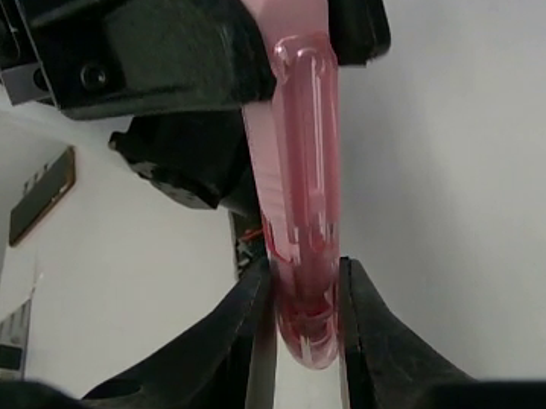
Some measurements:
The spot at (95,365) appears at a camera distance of 64.8 cm.
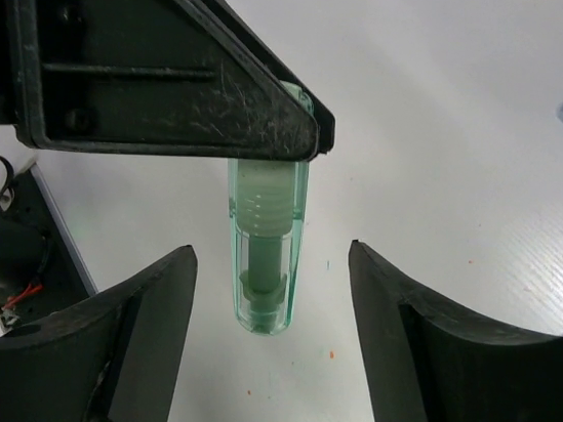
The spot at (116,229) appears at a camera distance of 38.9 cm.
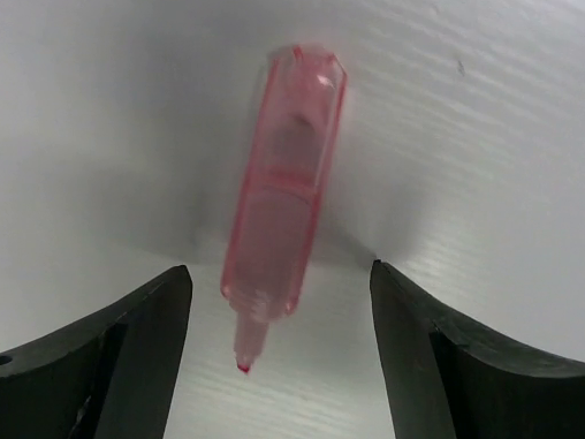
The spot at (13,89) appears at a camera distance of 13.5 cm.
